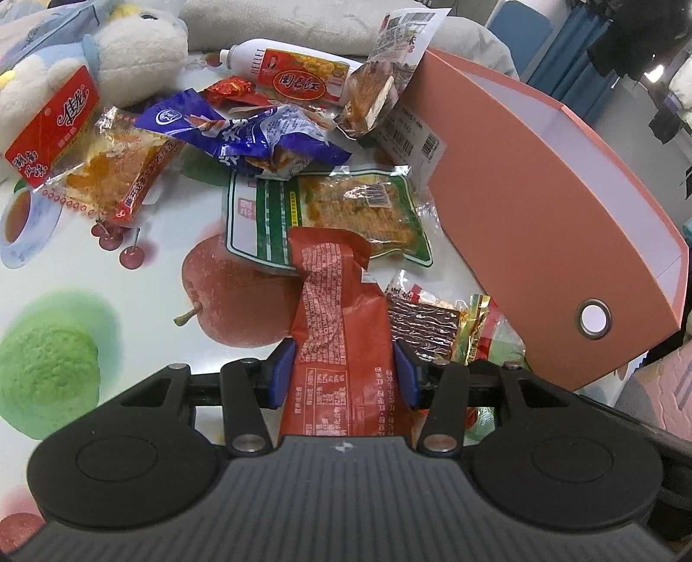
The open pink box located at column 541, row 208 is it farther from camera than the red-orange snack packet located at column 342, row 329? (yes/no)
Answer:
Yes
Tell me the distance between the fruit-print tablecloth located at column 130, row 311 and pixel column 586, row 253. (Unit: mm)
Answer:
270 mm
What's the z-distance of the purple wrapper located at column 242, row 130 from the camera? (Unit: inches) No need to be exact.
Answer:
8 in
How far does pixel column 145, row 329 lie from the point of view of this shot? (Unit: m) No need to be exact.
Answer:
0.15 m
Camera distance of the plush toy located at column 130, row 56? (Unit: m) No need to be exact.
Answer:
0.19 m
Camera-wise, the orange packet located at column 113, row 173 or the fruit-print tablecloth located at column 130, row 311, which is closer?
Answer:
The fruit-print tablecloth
